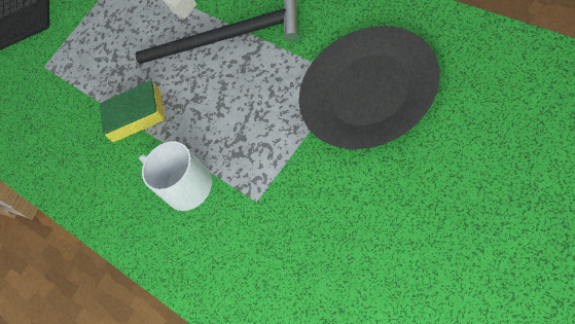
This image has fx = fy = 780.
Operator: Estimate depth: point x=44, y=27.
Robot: Around 169 centimeters.
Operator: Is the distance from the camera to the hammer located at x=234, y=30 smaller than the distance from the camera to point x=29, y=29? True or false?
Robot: True
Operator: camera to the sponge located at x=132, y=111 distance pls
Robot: About 143 centimeters.
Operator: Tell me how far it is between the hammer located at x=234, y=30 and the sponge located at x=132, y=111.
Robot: Just about 24 centimeters.
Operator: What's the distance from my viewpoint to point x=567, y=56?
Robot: Approximately 121 centimeters.
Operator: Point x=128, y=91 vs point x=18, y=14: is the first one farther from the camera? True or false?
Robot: False
